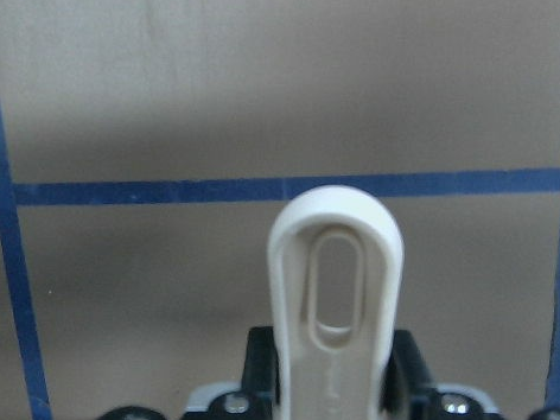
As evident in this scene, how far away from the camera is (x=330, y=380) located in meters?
0.153

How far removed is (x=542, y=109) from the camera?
0.704ft

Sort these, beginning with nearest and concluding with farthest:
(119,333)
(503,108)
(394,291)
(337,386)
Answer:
(394,291) < (337,386) < (503,108) < (119,333)

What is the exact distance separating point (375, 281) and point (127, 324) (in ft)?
0.478

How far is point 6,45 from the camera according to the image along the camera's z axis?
230 millimetres

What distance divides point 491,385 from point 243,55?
0.172m

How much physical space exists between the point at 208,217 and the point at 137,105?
2.15 inches

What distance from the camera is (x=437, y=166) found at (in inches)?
8.72

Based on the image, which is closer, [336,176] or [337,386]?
[337,386]

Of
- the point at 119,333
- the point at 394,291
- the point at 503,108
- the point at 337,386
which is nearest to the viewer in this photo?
the point at 394,291

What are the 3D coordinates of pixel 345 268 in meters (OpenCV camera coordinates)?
(0.029, 0.025, 0.236)

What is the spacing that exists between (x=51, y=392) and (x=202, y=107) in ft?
0.488

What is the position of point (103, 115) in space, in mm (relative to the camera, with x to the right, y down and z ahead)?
(-73, -39, 231)

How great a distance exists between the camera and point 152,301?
241mm

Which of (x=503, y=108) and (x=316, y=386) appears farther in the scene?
(x=503, y=108)

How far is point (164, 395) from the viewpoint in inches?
9.74

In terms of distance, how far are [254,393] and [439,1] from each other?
0.169m

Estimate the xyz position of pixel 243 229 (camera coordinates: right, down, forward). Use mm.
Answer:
(-15, 8, 233)

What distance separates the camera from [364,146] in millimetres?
223

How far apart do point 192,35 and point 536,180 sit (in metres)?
0.149

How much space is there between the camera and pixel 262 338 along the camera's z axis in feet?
0.468

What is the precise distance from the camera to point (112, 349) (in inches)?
9.69

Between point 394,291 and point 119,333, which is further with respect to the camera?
point 119,333
